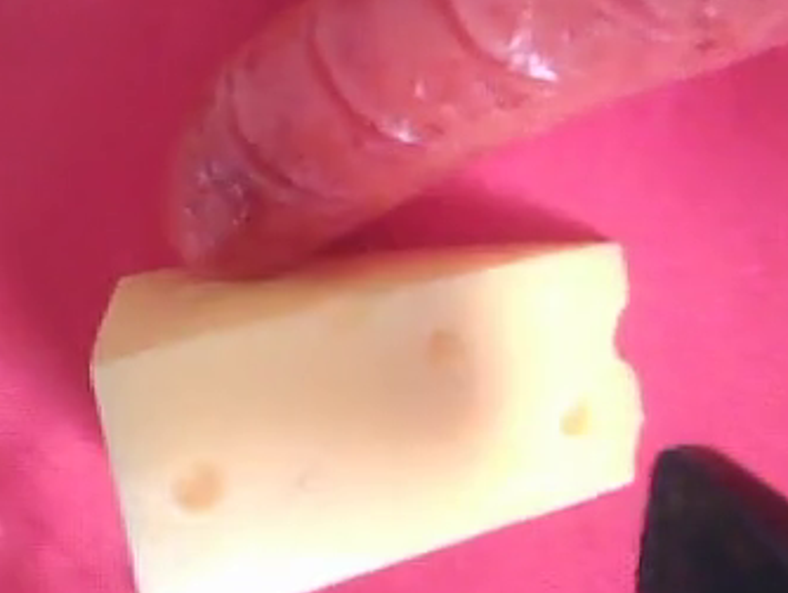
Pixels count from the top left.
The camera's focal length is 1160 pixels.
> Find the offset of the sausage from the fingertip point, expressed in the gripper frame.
3 cm to the right, 5 cm up, 2 cm forward
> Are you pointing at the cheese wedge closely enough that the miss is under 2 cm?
Yes
